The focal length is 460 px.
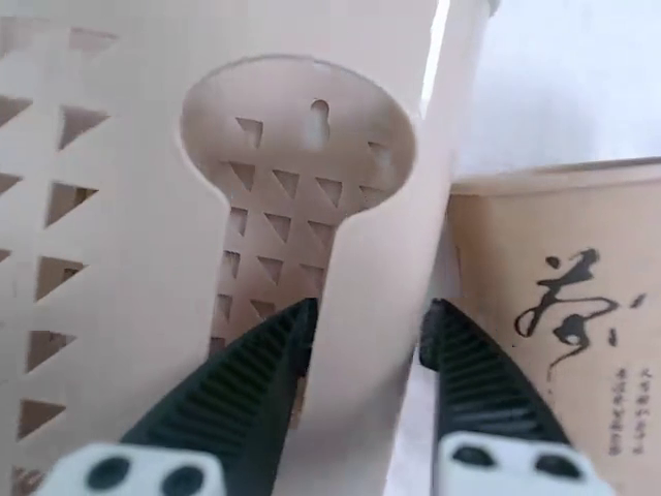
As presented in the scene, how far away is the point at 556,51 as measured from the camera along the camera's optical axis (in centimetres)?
16.7

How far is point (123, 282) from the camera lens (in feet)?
0.372

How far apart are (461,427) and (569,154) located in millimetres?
125

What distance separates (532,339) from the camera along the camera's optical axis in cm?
10.9

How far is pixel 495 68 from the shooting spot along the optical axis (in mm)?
168

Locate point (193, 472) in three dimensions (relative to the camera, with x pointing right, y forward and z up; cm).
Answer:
(-2.4, 7.6, -3.6)

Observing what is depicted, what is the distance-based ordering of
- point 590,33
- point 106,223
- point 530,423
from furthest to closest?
point 590,33 > point 106,223 > point 530,423

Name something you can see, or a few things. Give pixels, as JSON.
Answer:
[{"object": "paper cup", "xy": [547, 310]}, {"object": "basket wall", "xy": [258, 207]}]

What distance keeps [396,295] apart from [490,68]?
0.337 feet

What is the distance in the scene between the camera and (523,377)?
0.312 feet

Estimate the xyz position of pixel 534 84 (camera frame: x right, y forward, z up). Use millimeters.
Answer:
(70, 168, 59)

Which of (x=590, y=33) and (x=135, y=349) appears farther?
(x=590, y=33)

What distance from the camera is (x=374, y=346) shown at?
0.366 ft

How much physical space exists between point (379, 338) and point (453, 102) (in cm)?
5.9

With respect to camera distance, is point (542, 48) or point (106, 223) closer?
point (106, 223)

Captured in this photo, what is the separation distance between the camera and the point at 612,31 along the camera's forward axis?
0.547 ft

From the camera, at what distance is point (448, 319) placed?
0.390 ft

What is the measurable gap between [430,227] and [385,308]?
0.023 m
